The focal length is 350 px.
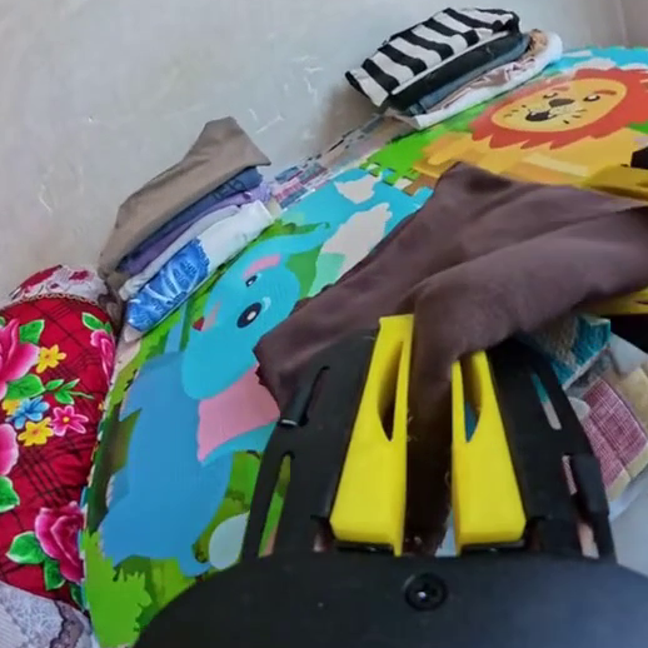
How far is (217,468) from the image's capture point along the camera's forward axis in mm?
433

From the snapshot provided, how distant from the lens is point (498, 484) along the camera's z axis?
62mm

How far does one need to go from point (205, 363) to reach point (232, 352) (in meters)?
0.069

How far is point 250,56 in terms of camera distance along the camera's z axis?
977 millimetres

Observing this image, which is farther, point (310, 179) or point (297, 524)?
point (310, 179)

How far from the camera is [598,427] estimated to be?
23.3cm

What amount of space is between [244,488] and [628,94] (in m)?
0.941

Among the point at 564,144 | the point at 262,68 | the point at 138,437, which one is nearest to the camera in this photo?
the point at 564,144

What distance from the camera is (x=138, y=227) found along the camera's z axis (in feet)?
2.835

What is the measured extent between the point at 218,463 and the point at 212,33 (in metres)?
1.198

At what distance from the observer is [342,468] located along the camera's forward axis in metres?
0.075

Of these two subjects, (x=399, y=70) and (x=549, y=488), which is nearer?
(x=549, y=488)

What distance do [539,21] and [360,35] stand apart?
90.5cm

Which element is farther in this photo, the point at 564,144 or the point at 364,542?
the point at 564,144

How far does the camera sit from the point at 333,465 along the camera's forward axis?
0.075 metres

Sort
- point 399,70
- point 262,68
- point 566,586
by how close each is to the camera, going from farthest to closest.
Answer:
1. point 262,68
2. point 399,70
3. point 566,586

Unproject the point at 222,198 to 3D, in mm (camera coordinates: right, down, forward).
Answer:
(-270, -307, 862)

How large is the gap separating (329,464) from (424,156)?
0.757 metres

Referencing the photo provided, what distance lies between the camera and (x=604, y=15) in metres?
0.984

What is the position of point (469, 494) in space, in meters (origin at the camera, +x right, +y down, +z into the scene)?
(0.027, 0.035, 0.062)

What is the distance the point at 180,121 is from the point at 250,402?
1025 mm

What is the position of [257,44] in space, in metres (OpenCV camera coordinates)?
(-0.288, -0.890, 0.956)

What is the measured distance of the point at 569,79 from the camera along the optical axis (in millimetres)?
594
